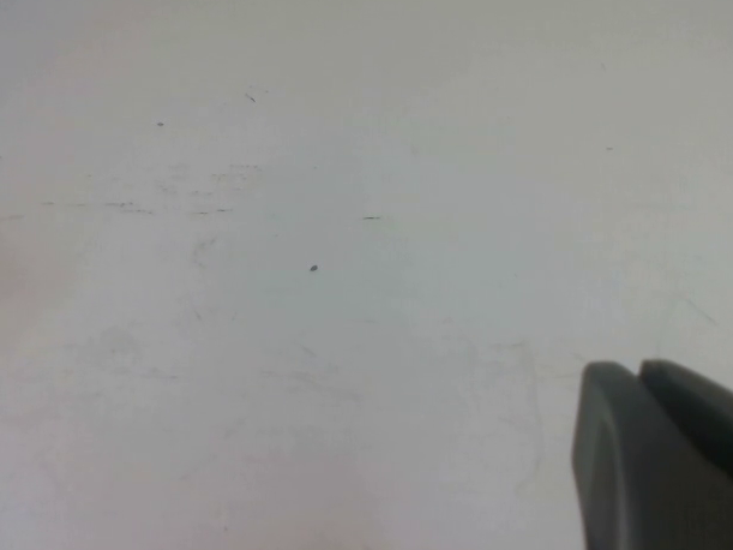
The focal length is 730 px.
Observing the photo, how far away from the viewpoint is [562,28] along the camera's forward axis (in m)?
0.456

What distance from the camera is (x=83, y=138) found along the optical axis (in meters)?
0.380

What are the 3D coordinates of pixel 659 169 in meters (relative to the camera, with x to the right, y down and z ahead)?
(0.146, -0.052, 0.369)

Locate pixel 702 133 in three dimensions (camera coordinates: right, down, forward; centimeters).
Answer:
(17.6, -7.4, 38.8)

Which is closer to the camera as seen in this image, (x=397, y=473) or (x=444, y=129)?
(x=397, y=473)

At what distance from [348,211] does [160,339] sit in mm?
106

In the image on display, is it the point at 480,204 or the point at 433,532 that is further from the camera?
the point at 480,204

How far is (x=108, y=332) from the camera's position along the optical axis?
0.304 metres

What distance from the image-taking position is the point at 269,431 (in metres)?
0.274

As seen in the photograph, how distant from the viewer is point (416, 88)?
1.357ft

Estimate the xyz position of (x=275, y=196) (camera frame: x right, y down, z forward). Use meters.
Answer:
(-0.044, -0.038, 0.353)

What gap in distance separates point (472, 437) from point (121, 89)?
0.276m

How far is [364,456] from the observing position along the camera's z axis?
26.6 centimetres

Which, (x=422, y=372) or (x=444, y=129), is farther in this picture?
(x=444, y=129)

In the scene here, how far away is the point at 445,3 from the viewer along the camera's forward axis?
18.58 inches

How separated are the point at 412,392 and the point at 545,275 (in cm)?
8.6

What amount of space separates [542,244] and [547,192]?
1.39 inches

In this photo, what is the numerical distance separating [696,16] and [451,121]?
193 millimetres

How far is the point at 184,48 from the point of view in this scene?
435 mm

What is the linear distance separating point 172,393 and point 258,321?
4.6 cm

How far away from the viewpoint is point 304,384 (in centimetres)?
28.7
